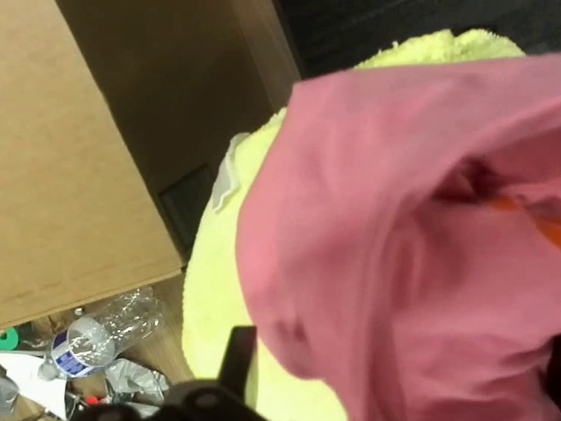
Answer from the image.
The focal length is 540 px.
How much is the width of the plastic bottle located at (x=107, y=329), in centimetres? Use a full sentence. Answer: The estimated width of the plastic bottle located at (x=107, y=329) is 5.8 centimetres.
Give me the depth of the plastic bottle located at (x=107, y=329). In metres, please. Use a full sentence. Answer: Seen from the camera, the plastic bottle located at (x=107, y=329) lies at a depth of 0.650 metres.
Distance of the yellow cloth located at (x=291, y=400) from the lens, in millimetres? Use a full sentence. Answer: Relative to the camera, the yellow cloth located at (x=291, y=400) sits at a depth of 225 millimetres.
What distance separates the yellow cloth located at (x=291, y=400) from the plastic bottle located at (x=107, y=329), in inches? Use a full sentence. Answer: Measured in 3D, the distance from the yellow cloth located at (x=291, y=400) to the plastic bottle located at (x=107, y=329) is 19.0 inches.
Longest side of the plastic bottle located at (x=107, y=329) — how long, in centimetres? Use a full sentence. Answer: The maximum extent of the plastic bottle located at (x=107, y=329) is roughly 14.9 centimetres.
